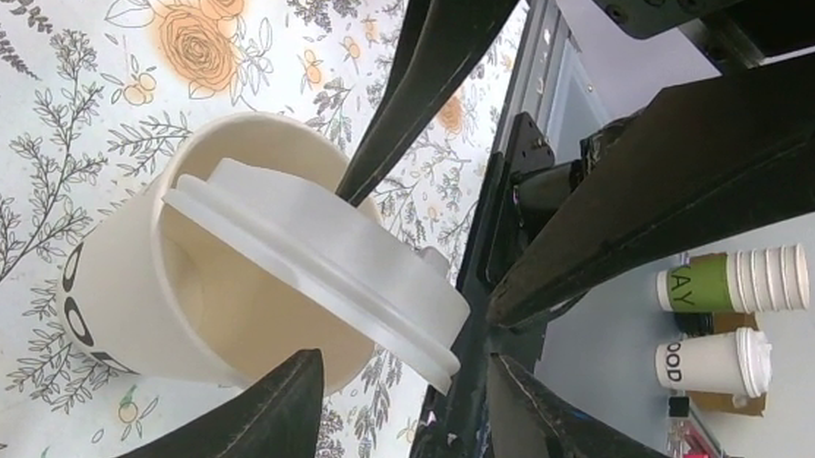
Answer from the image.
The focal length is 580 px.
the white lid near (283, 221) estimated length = 65 millimetres
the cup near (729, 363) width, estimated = 75 millimetres
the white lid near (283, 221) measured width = 21 millimetres
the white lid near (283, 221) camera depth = 117 millimetres
